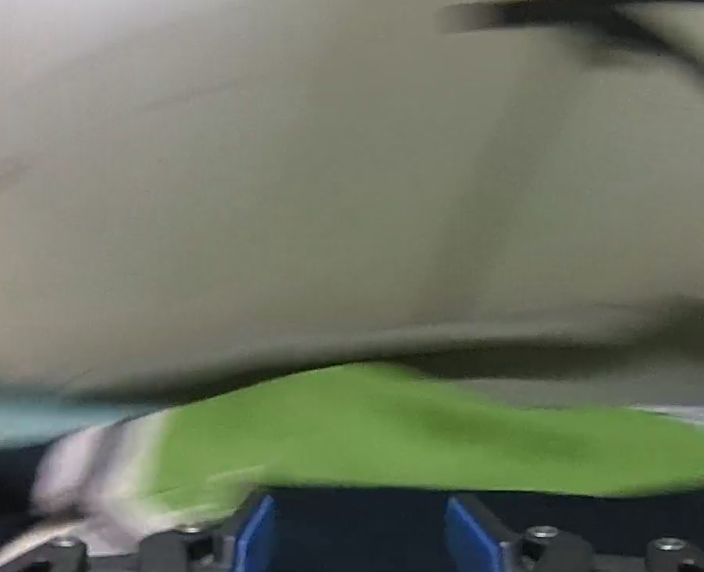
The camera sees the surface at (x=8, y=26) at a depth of 47.0 cm.
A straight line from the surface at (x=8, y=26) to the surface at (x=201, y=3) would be 22.4 cm long.
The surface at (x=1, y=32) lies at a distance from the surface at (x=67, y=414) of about 39.1 cm.
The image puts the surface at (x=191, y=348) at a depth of 49.4 cm.
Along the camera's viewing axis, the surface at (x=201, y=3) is 43.0 cm out.
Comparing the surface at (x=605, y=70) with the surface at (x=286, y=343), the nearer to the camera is the surface at (x=605, y=70).
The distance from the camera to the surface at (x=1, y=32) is 47.4 cm.
